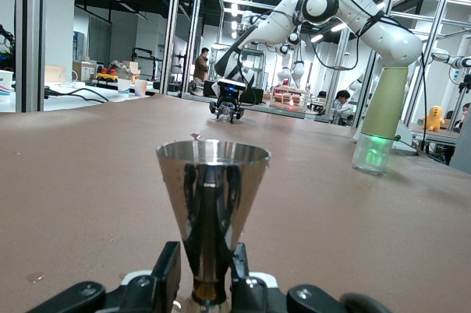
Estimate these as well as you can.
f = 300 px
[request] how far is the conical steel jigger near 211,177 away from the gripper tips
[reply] It's 0.082 m.
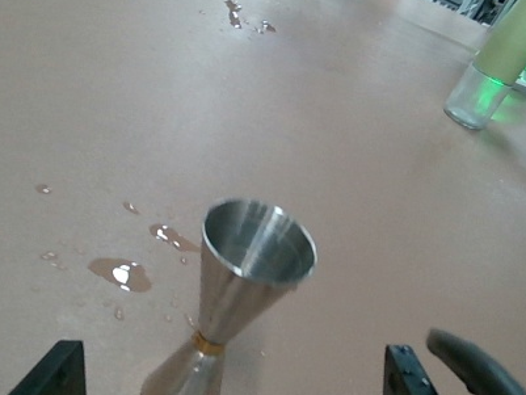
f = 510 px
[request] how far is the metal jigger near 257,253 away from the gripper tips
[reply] It's 0.063 m.
